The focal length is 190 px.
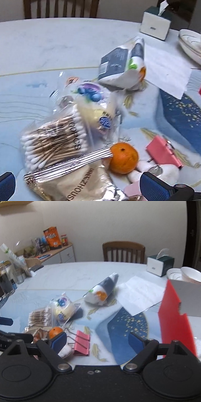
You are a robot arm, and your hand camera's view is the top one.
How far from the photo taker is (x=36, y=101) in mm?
288

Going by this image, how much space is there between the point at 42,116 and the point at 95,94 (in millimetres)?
82

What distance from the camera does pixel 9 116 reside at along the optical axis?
0.26 metres

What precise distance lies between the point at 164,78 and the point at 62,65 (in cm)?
21.3

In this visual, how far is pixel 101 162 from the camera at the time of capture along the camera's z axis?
7.40 inches

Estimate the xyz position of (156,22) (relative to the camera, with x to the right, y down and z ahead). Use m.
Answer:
(0.175, -0.242, 0.552)

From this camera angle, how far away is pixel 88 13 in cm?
114.7

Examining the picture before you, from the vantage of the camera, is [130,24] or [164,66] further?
[130,24]

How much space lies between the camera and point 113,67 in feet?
1.07

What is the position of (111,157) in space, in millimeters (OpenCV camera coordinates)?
(12, 61, 204)

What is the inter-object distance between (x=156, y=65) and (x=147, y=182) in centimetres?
35.5

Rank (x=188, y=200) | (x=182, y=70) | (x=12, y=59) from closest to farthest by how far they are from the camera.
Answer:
(x=188, y=200), (x=12, y=59), (x=182, y=70)

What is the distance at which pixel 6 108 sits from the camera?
0.27 metres

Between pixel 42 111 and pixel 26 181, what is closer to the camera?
pixel 26 181

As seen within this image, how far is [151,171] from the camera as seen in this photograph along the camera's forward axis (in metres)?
0.20

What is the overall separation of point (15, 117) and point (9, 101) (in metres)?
0.04

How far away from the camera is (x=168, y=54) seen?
0.50m

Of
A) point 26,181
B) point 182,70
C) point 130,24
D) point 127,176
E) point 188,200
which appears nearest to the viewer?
point 188,200

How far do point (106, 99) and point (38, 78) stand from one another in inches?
5.74

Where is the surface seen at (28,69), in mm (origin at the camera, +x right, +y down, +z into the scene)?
(-134, -61, 347)

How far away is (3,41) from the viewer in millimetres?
427

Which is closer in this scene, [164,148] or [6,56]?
[164,148]

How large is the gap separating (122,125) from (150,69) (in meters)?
0.19
